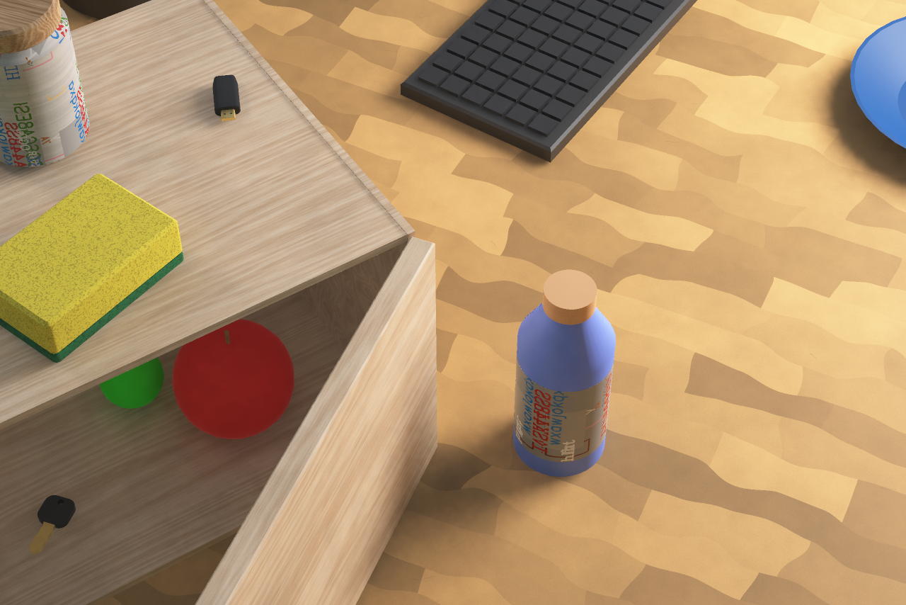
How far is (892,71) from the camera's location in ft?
4.22

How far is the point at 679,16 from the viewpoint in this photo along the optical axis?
133.6cm

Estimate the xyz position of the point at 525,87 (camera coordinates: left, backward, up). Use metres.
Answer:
(-0.053, -1.264, 0.157)

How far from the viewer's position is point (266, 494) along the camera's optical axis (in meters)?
0.82

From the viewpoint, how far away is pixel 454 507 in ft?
3.41

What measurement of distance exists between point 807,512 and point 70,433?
45.2 cm

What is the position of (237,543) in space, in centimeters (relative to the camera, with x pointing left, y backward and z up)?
(10.0, -80.2, -11.2)

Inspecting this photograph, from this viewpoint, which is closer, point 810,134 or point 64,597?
point 64,597

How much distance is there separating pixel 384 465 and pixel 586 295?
0.481 ft

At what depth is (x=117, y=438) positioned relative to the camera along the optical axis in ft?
3.50

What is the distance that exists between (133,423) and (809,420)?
421mm

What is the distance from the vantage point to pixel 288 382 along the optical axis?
1043 millimetres

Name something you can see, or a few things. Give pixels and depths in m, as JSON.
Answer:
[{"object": "plug", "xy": [226, 97], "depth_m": 0.996}, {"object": "key", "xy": [52, 519], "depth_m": 1.023}]

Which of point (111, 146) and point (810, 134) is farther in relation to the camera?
point (810, 134)

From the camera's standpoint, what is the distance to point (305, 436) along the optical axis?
2.768 feet

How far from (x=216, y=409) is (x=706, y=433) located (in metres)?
0.30

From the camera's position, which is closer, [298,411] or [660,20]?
[298,411]

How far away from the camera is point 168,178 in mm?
962
